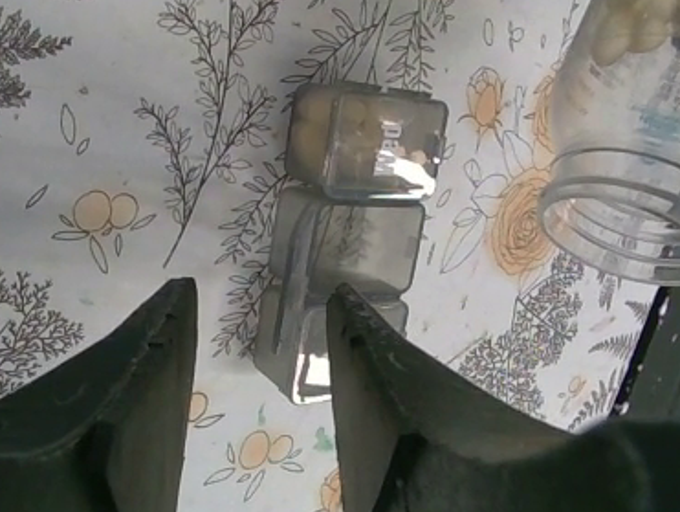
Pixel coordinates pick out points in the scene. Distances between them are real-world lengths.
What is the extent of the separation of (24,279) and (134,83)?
0.174 feet

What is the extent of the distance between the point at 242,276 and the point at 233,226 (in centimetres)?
1.5

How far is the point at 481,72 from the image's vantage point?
9.18 inches

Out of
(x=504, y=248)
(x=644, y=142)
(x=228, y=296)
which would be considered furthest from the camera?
(x=504, y=248)

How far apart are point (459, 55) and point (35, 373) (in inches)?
6.08

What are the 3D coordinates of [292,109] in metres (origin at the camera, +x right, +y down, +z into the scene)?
(-0.013, -0.040, 0.191)

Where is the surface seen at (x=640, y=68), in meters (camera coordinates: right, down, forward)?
(0.059, -0.037, 0.146)

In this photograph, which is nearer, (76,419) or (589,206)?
(76,419)

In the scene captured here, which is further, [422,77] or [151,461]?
[422,77]

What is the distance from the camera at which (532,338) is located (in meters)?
0.295

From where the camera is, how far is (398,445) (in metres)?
0.077

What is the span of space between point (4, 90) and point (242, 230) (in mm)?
73

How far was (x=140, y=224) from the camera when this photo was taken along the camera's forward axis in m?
0.176

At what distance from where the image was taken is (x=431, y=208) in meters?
0.238

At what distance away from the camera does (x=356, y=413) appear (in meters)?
0.112

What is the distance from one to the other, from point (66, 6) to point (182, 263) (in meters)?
0.071

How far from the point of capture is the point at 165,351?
10.7 cm

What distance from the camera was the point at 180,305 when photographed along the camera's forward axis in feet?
0.417

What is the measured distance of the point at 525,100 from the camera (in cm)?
25.0

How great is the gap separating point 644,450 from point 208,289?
16.6cm

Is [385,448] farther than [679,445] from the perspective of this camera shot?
Yes

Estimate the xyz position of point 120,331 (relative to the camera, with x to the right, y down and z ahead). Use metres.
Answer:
(-0.034, 0.012, 0.110)

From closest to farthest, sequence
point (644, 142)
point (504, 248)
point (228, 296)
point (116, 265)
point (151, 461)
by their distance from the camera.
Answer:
point (151, 461) < point (644, 142) < point (116, 265) < point (228, 296) < point (504, 248)
